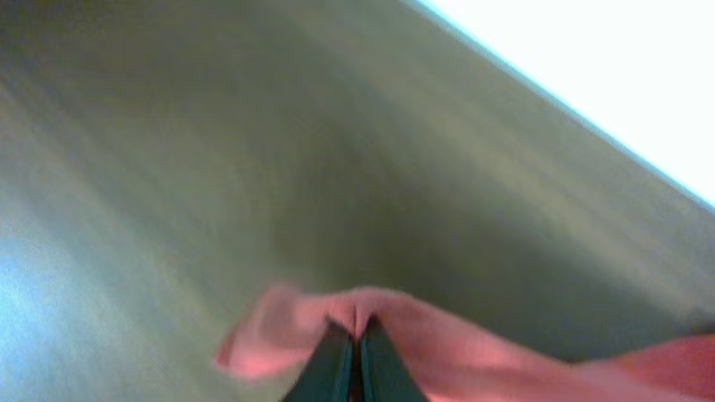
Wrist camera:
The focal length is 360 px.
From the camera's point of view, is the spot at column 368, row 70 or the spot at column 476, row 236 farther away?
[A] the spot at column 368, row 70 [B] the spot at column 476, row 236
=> [A] the spot at column 368, row 70
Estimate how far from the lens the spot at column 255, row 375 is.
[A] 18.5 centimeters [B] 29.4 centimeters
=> [B] 29.4 centimeters
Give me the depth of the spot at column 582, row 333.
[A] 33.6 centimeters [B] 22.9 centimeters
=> [A] 33.6 centimeters
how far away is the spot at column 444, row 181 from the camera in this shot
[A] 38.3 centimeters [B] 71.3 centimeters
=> [A] 38.3 centimeters
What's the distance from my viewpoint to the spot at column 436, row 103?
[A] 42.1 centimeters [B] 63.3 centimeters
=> [A] 42.1 centimeters
